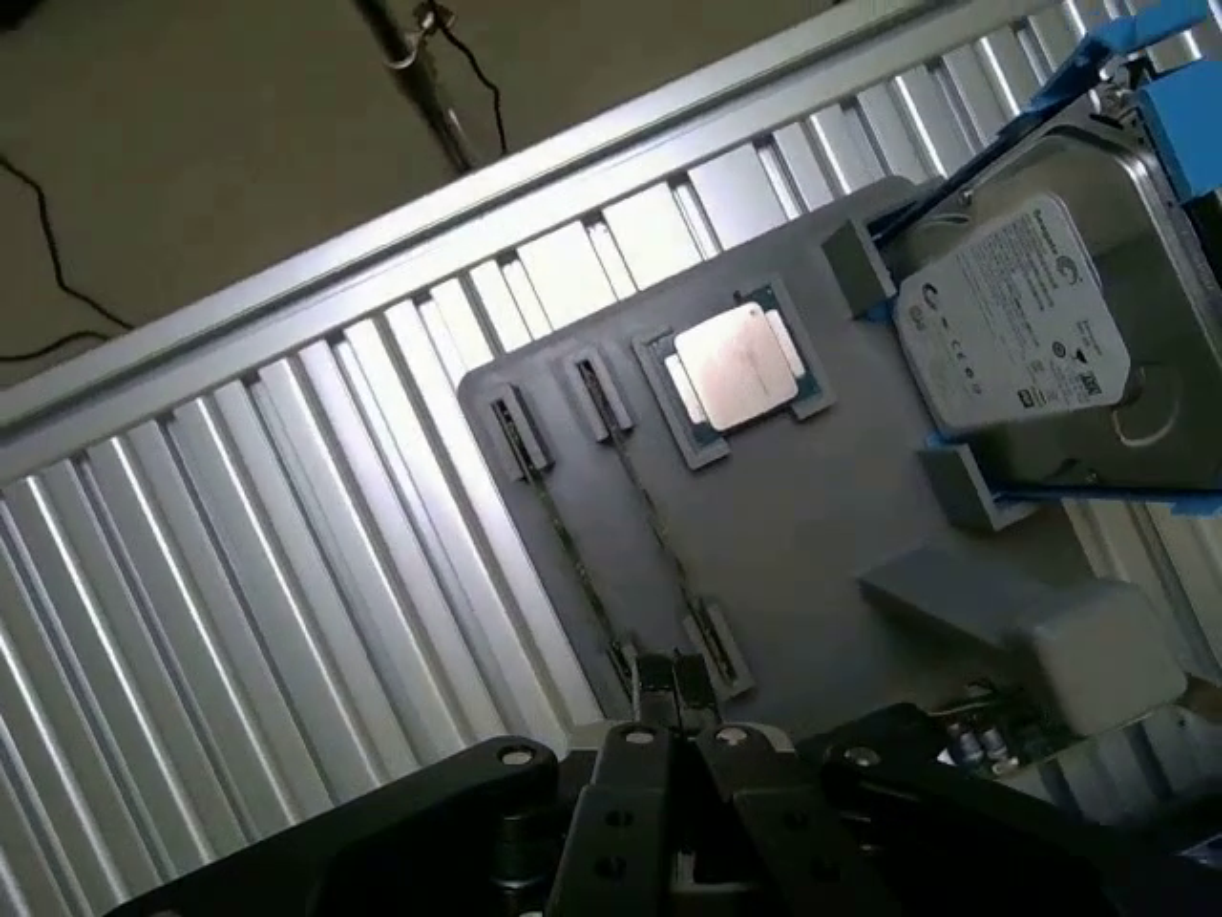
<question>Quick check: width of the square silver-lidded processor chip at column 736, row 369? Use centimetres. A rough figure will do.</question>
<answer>4</answer>
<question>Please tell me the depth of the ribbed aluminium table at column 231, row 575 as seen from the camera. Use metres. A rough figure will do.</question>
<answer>0.32</answer>
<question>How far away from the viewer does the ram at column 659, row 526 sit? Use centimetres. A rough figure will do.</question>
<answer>31</answer>
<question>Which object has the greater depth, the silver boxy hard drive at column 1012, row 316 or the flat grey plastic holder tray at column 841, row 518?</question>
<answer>flat grey plastic holder tray</answer>
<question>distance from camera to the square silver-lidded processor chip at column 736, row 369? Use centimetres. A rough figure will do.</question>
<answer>29</answer>
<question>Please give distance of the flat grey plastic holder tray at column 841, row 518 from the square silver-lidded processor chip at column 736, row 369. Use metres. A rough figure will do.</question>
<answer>0.08</answer>
